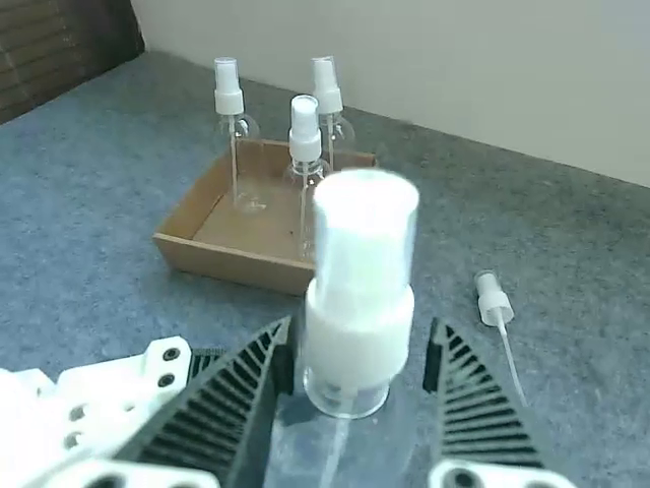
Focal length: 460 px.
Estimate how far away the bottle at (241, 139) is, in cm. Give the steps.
Actual span ≈ 14.2 cm
Edges: (227, 58), (254, 211)
Apparent span = √((254 - 227)² + (211 - 58)²) = 155 px
Depth = focal length × actual span / apparent span = 460 × 14.2 / 155 = 42.1 cm
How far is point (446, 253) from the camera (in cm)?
39.3
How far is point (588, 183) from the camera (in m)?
0.438
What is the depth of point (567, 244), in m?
0.392
